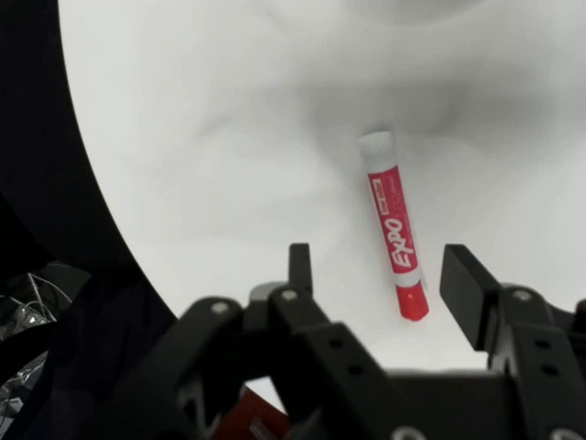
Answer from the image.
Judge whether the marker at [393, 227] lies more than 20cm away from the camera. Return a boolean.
true
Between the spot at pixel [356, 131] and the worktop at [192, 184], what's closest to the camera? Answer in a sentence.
Weighing the spot at pixel [356, 131] against the worktop at [192, 184] for camera distance, the nearer is the spot at pixel [356, 131].
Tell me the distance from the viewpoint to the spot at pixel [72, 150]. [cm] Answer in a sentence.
In this image, the depth of the spot at pixel [72, 150] is roughly 68.0cm.
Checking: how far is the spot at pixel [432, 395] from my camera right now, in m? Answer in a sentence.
The camera is separated from the spot at pixel [432, 395] by 0.089m.
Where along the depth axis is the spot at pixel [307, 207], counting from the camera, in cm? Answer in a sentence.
The estimated depth of the spot at pixel [307, 207] from the camera is 31.6cm.
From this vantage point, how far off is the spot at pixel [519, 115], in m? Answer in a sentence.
The spot at pixel [519, 115] appears at a camera distance of 0.250m.
